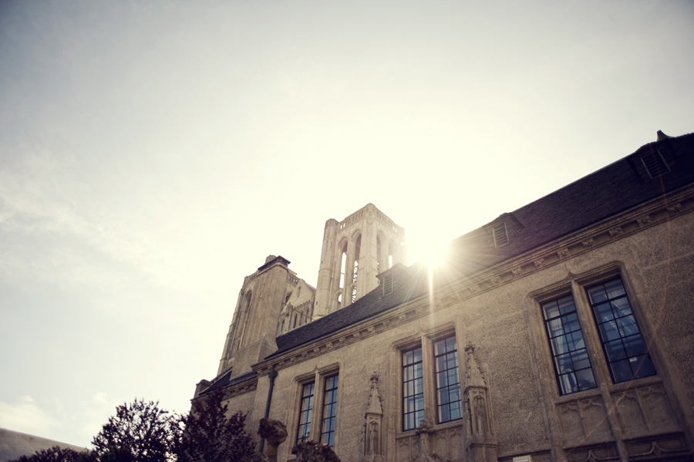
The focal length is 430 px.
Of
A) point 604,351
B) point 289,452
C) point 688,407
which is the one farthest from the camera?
point 289,452

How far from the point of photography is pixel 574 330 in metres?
10.7

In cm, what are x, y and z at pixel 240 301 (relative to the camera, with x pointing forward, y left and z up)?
(6431, 1590, -1053)

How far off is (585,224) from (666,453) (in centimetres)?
544

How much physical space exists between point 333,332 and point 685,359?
1090cm

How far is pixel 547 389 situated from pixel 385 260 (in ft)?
168

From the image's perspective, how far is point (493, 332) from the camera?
1182 cm

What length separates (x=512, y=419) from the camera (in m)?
10.2

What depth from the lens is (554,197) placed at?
15.8 m

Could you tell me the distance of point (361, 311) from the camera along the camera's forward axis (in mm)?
17922

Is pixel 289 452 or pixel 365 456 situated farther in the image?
pixel 289 452

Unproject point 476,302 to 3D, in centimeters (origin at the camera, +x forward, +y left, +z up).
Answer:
(1277, -385, -214)

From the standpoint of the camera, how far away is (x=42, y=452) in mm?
33281

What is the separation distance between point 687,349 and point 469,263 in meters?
6.56

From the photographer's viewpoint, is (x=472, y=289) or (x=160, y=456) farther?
(x=160, y=456)

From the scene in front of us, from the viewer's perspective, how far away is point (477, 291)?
42.1 ft

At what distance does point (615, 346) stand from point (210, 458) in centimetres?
1318

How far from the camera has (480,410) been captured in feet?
34.8

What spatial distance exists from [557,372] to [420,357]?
4.40 meters

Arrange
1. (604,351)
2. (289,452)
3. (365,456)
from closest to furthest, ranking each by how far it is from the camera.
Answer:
(604,351), (365,456), (289,452)

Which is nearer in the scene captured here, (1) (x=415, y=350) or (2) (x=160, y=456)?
(1) (x=415, y=350)

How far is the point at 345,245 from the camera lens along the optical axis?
65000mm

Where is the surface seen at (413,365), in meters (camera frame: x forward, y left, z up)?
(13.74, -2.14, -4.33)
